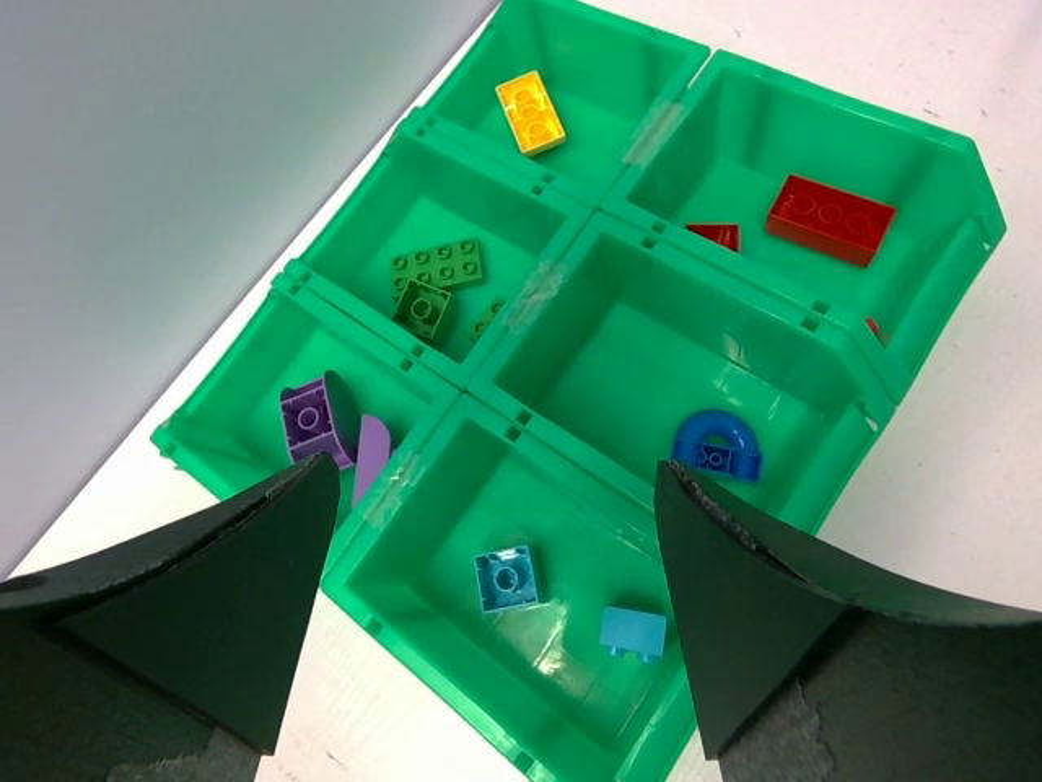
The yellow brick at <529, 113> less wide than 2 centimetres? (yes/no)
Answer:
No
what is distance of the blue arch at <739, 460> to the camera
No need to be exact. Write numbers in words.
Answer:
Thirty-five centimetres
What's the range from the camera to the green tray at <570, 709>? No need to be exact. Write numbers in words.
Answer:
Thirty-four centimetres
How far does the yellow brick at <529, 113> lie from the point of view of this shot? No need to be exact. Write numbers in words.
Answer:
Forty-five centimetres
